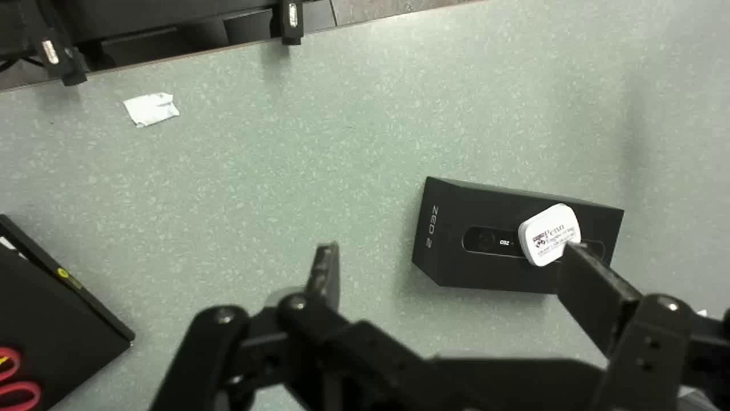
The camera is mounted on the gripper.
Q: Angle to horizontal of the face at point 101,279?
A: 0°.
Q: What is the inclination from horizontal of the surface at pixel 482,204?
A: 3°.
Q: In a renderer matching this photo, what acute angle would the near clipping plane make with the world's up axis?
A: 72°.
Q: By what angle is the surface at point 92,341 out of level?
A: 11°.
